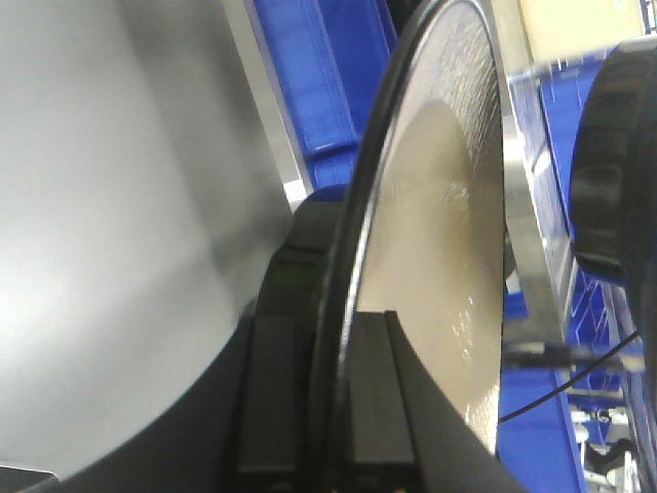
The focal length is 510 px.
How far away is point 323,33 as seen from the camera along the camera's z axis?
108.4cm

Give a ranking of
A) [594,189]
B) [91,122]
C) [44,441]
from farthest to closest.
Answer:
[91,122], [44,441], [594,189]

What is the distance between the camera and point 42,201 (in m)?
1.028

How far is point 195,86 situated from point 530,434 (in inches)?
46.44

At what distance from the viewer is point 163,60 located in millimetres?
1283

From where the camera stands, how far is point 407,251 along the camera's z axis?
186 mm

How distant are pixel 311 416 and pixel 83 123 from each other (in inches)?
42.00

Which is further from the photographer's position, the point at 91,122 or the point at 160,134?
the point at 160,134

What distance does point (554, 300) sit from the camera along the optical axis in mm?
1097

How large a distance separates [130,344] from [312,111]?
63.9cm

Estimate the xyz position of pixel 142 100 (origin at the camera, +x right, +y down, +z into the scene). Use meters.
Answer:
(-0.446, -0.319, 1.304)

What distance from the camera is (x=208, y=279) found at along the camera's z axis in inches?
61.99

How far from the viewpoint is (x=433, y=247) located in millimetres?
207

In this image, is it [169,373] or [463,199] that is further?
[169,373]

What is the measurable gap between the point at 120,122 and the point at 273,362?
1.289 metres

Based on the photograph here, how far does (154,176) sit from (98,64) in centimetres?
44.8

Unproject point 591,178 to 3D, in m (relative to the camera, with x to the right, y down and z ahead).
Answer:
(0.191, -0.033, 0.356)

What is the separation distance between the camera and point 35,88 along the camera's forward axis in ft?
3.333

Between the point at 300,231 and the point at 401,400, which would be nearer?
the point at 401,400

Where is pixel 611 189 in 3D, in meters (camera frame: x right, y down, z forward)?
(0.200, -0.024, 0.349)

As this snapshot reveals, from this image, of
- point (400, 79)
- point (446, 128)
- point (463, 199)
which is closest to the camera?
point (400, 79)

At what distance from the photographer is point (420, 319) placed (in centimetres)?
20.0

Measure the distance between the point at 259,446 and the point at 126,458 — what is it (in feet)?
0.059
